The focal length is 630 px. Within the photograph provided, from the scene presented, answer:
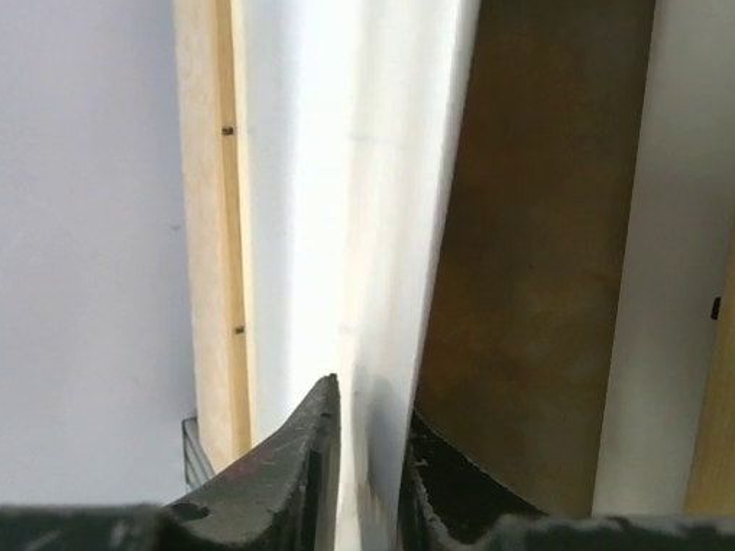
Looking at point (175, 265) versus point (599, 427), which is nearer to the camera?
point (599, 427)

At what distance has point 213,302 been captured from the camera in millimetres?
490

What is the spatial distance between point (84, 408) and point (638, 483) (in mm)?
592

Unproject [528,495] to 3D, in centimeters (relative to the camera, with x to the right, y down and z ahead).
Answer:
(4.7, 6.4, 17.7)

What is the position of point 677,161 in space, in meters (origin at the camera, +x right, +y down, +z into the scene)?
(0.063, -0.023, 0.126)

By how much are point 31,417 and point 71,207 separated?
0.680 feet

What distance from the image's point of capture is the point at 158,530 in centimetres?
3.2

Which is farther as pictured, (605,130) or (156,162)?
(156,162)

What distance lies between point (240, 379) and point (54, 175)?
0.283 meters

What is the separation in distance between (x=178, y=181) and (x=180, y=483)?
13.22 inches

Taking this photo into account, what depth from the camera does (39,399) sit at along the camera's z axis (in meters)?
0.593

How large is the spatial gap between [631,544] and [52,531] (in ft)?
0.100

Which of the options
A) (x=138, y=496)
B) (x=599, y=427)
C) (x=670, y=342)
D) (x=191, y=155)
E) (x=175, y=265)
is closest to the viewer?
(x=670, y=342)

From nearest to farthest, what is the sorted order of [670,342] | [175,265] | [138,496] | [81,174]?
[670,342]
[81,174]
[175,265]
[138,496]

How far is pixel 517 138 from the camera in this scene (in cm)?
16.7

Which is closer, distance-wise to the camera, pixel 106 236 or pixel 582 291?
pixel 582 291

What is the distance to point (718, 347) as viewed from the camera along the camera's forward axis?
10.9cm

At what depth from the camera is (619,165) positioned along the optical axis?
138 millimetres

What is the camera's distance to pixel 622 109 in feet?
0.447

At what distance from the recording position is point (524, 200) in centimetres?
16.7

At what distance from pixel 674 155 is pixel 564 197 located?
0.103 feet

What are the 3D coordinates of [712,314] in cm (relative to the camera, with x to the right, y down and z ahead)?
(6.7, 0.8, 11.9)

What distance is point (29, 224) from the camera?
1.802 feet
